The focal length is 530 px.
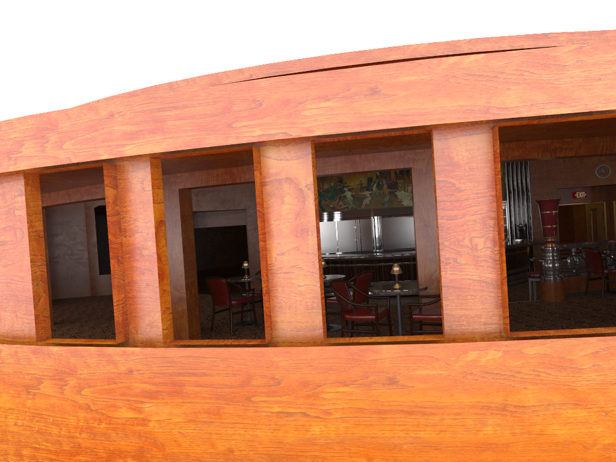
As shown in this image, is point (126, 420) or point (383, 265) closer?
point (126, 420)

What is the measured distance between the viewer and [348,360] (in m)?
3.70

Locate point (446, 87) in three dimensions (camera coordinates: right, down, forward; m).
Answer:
(0.92, -1.00, 3.53)

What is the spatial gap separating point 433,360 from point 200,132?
230 cm

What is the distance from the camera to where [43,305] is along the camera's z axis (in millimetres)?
4603

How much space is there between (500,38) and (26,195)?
5.27m

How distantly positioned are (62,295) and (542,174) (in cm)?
1363

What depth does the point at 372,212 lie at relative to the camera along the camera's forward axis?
15.6 m

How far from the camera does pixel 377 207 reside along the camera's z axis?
15677mm

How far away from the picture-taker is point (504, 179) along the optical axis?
1574 cm

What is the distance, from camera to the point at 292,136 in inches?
146

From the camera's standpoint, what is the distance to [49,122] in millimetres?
4284

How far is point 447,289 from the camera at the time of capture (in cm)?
378

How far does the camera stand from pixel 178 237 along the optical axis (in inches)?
279

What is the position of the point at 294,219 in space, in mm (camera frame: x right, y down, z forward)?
(-100, -138, 3957)

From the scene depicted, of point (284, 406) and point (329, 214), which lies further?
point (329, 214)

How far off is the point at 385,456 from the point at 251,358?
115 centimetres

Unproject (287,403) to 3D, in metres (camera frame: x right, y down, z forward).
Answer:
(-0.15, 1.17, 3.79)

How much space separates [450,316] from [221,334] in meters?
4.42

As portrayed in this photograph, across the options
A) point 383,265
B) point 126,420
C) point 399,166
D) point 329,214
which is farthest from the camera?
point 329,214

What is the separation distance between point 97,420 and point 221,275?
18.8 meters

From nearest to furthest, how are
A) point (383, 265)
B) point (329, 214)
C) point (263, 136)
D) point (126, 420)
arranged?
point (263, 136)
point (126, 420)
point (383, 265)
point (329, 214)

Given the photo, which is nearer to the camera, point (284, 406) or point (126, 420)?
point (284, 406)
